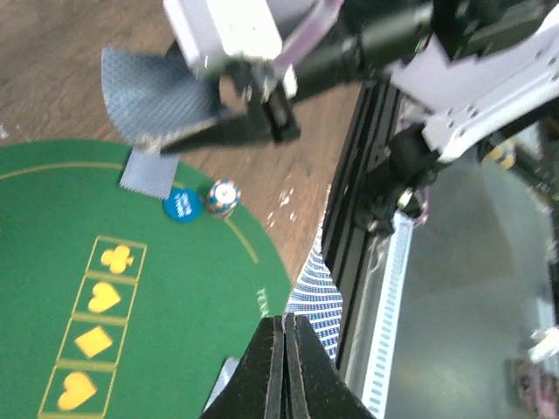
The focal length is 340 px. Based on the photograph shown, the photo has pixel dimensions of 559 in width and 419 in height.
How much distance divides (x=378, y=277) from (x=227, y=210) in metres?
0.264

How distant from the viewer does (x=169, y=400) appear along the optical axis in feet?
1.177

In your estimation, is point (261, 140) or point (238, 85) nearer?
point (238, 85)

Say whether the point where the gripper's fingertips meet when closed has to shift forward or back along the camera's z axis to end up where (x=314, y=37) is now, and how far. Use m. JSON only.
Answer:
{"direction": "forward", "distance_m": 0.059}

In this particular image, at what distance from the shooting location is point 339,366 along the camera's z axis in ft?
1.490

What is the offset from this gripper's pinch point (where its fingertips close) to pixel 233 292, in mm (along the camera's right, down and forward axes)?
(-63, 68, 340)

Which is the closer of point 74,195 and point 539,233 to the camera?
point 74,195

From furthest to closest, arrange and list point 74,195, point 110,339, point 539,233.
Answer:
point 539,233 > point 74,195 > point 110,339

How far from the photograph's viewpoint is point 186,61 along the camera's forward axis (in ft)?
0.738

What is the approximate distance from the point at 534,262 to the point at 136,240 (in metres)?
0.797

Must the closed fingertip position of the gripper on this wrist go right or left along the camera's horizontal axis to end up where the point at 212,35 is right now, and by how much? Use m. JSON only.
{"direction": "left", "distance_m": 0.032}

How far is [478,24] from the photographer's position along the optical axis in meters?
0.212

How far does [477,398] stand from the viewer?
0.526 metres

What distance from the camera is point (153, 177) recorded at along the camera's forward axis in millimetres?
446

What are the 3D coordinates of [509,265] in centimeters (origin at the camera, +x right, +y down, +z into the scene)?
(46.5, 10.9, 69.4)

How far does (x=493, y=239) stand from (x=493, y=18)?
0.611m

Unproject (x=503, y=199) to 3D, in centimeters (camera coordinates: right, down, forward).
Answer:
(51.0, -3.0, 78.3)

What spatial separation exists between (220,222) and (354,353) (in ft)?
0.848

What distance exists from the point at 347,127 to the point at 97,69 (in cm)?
42.9

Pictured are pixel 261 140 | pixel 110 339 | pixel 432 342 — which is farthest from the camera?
pixel 432 342

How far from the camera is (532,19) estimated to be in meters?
0.212

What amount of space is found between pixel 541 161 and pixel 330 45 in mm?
1002

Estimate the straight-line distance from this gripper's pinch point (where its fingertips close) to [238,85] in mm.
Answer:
130

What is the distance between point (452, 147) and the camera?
0.462 metres

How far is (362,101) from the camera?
71.3cm

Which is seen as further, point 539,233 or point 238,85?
point 539,233

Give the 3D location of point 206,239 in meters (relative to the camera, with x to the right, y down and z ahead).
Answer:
(-0.100, 0.036, 0.449)
